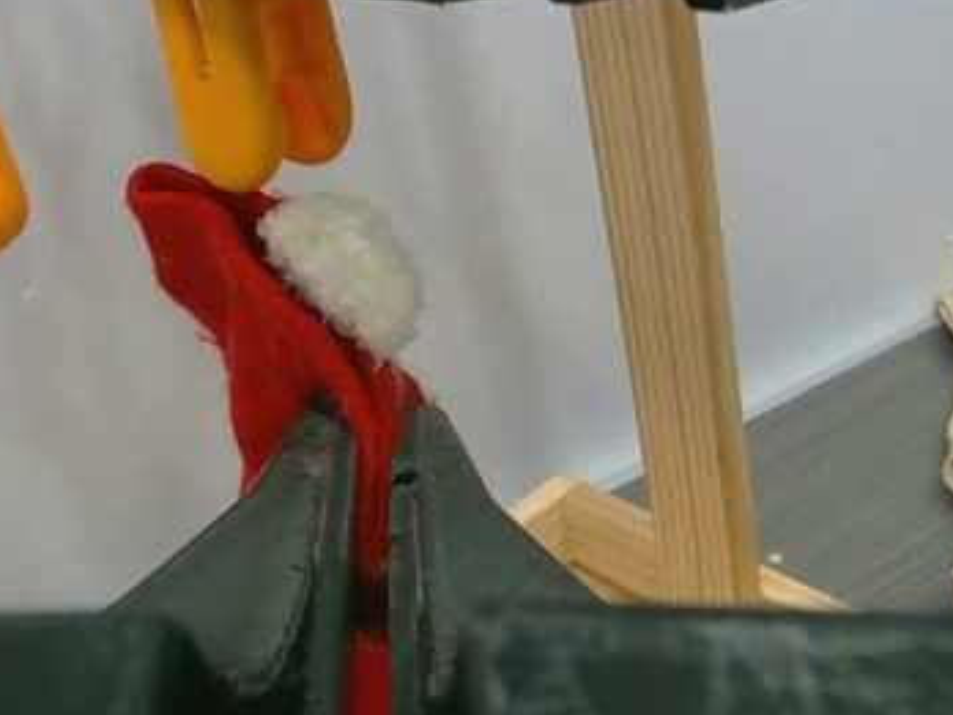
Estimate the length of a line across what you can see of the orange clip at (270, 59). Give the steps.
True size ≈ 2.2 cm
Edges: (172, 83), (337, 44)
Size in the image = √((337 − 172)² + (83 − 44)²) = 170 px
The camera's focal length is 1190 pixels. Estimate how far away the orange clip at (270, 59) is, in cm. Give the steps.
Distance from the camera = focal length × true size / size in the image = 1190 × 2.2 / 170 = 15.4 cm
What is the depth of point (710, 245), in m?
0.443
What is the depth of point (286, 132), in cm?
15.3
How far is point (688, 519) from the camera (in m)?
0.514
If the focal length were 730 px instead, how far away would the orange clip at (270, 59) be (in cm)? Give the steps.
Distance from the camera = focal length × true size / size in the image = 730 × 2.2 / 170 = 9.4 cm
